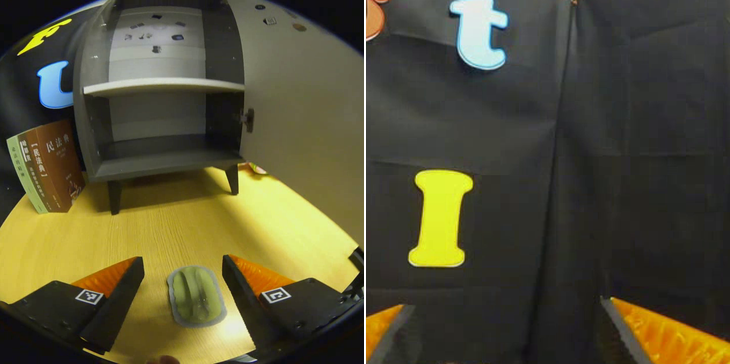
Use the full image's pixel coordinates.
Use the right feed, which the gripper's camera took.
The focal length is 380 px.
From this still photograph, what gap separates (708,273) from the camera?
0.776 m

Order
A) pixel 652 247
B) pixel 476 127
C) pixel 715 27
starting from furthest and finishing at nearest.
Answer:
pixel 476 127 > pixel 652 247 > pixel 715 27

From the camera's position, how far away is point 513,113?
117.3 cm

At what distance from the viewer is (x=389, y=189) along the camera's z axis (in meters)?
0.954

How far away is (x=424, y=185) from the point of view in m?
1.014

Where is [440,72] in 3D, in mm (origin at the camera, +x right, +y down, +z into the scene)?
(-307, -356, 1002)

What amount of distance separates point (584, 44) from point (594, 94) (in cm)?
22.3

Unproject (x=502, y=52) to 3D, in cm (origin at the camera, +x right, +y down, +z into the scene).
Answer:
(-14.1, -46.7, 112.2)

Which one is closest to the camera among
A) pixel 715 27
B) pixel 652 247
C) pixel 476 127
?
pixel 715 27

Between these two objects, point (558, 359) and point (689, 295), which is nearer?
point (689, 295)

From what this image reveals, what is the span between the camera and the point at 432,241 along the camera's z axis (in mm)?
1051

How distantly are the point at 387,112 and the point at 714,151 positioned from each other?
2.734 feet

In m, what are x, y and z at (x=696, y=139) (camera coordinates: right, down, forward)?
(0.355, -0.103, 0.831)

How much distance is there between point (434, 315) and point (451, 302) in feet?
0.235

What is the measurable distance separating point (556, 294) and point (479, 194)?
0.461 metres

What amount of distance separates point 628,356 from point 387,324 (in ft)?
0.299

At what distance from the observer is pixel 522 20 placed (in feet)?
3.830

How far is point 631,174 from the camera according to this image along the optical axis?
1.001m

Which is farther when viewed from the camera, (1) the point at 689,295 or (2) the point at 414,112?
(2) the point at 414,112

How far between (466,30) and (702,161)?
79.8 centimetres

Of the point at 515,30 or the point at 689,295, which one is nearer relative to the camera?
the point at 689,295

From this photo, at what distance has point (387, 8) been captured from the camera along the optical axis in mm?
864

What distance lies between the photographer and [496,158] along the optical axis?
45.23 inches
